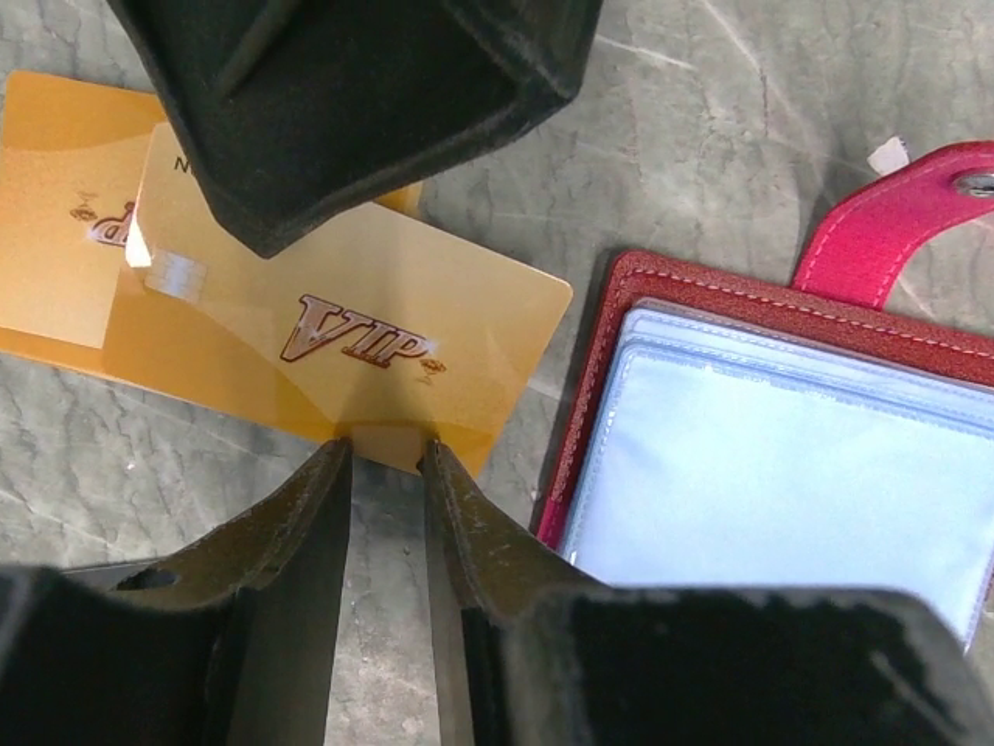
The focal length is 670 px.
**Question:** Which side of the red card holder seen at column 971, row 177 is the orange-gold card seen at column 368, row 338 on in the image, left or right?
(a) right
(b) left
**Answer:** (b)

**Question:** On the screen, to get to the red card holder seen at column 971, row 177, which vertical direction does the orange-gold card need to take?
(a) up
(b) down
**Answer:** (a)

